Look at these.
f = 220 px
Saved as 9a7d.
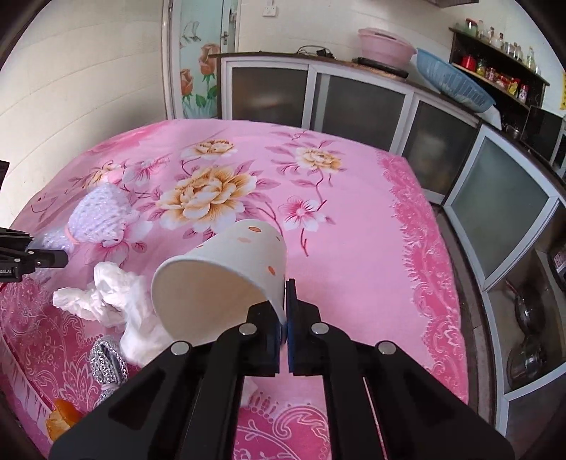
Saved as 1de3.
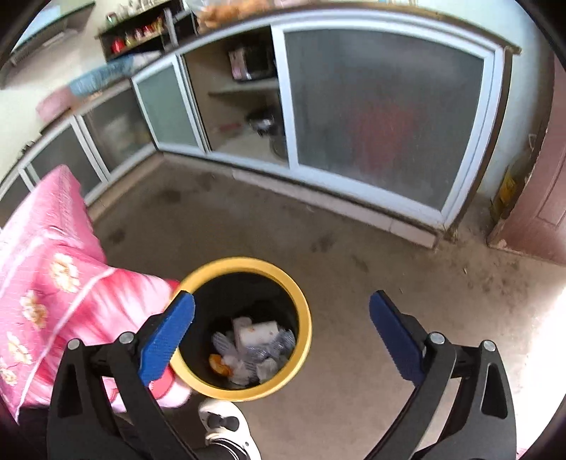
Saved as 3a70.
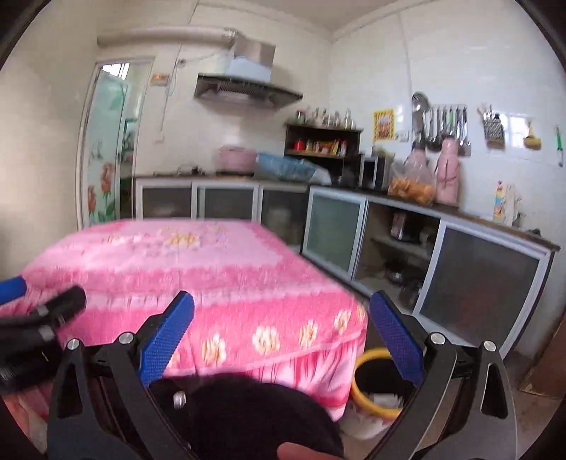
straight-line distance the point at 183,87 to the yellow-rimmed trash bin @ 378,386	252.0 centimetres
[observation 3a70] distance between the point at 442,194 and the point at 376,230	51.7 centimetres
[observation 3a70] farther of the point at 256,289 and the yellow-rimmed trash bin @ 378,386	The yellow-rimmed trash bin @ 378,386
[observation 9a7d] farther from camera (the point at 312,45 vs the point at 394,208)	The point at 312,45
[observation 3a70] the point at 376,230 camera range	137.6 centimetres
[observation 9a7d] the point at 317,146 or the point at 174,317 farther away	The point at 317,146
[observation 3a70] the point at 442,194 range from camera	102.1 centimetres
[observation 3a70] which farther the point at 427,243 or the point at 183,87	The point at 183,87
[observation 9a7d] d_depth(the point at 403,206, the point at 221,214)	4.7 centimetres
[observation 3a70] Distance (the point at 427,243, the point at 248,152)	153.0 centimetres
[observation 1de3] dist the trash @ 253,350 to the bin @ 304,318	17.4 centimetres
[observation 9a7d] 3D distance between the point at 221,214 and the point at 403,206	27.4 centimetres
